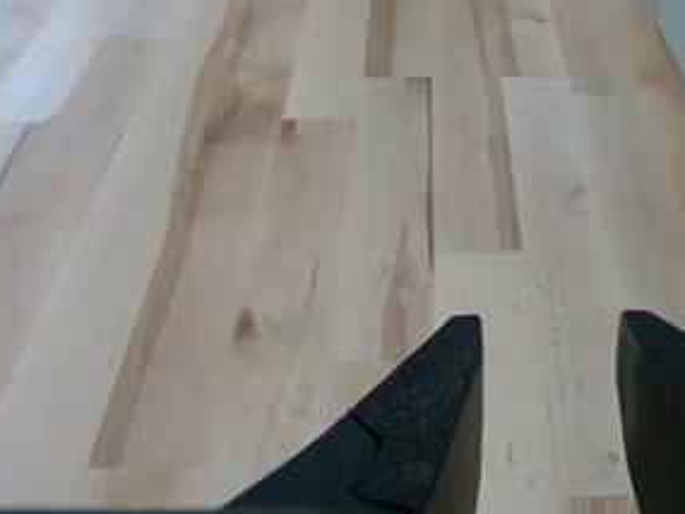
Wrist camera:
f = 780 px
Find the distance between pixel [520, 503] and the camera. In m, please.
0.280 m.
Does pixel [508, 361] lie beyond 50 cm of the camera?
No.
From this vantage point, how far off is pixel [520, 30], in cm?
52.7 cm.
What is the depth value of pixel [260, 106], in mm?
482 mm.
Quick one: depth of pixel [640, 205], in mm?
390 mm.
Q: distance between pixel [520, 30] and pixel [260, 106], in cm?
19.0 cm.
